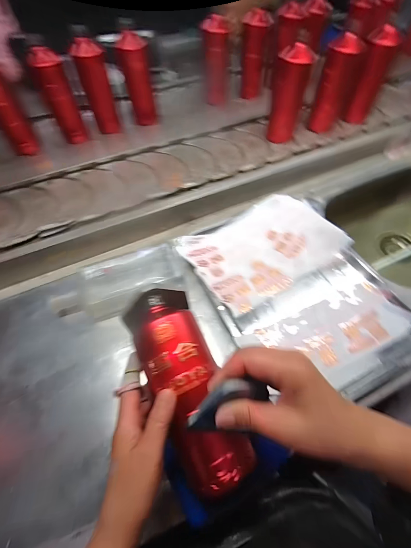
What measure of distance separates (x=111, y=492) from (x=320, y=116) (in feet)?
2.808

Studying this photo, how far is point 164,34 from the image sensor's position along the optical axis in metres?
1.301

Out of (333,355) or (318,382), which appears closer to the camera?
(318,382)

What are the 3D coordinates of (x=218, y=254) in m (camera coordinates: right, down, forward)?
(0.026, -0.039, 0.520)

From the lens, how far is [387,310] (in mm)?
440

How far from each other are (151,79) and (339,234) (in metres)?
0.620

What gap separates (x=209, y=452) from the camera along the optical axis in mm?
263

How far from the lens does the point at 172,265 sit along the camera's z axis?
0.469 m

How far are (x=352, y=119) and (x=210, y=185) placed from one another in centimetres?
45.1

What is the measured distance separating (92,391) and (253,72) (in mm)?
903

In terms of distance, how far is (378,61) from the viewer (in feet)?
1.952

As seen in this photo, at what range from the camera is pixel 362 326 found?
43.3 centimetres

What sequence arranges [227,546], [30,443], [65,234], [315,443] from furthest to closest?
[65,234], [30,443], [227,546], [315,443]

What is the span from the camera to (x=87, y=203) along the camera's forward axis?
1.928 feet

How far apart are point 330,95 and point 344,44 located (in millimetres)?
99

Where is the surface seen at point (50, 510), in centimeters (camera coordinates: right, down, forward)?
(-18.5, 28.2, 31.5)

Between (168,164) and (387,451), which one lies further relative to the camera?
(168,164)

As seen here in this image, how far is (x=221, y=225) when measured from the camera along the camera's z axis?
0.555 m

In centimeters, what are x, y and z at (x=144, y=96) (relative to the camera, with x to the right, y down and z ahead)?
(-15.9, -46.2, 68.6)

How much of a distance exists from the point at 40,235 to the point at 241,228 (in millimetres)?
407

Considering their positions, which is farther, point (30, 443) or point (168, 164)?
point (168, 164)

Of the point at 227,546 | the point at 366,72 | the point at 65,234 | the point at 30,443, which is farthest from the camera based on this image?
the point at 366,72

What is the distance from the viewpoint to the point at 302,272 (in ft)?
1.633
